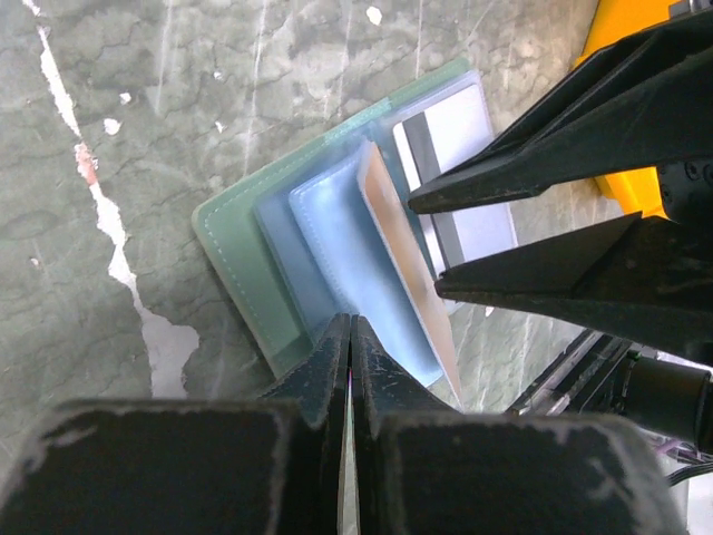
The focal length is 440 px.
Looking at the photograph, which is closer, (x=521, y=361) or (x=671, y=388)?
(x=521, y=361)

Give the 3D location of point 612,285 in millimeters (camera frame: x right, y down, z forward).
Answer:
(67, 4, 112)

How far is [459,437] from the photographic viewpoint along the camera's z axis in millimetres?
33

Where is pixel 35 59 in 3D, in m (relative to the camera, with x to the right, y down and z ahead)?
(-0.077, -0.051, 0.104)

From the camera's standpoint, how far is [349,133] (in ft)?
0.537

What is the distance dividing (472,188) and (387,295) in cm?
5.7

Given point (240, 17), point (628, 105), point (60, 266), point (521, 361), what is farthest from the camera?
point (521, 361)

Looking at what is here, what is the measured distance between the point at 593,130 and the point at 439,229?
0.097 m

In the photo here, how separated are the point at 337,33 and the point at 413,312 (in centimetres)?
11.1

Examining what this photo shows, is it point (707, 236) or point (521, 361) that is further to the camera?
point (521, 361)

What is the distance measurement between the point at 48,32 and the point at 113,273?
61 mm

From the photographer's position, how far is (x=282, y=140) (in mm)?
150

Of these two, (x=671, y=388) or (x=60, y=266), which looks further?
(x=671, y=388)

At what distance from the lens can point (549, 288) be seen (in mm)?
121

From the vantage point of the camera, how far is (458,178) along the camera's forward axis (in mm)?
130

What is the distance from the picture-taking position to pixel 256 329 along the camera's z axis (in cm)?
15.0

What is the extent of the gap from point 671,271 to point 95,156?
150 millimetres

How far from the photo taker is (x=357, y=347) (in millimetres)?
114

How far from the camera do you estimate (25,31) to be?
102 millimetres

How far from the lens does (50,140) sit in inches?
4.22

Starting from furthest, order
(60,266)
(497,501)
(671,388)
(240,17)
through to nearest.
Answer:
1. (671,388)
2. (240,17)
3. (60,266)
4. (497,501)

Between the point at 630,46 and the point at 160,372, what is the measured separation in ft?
0.544

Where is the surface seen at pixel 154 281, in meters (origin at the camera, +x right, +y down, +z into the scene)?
(-0.059, 0.003, 0.127)
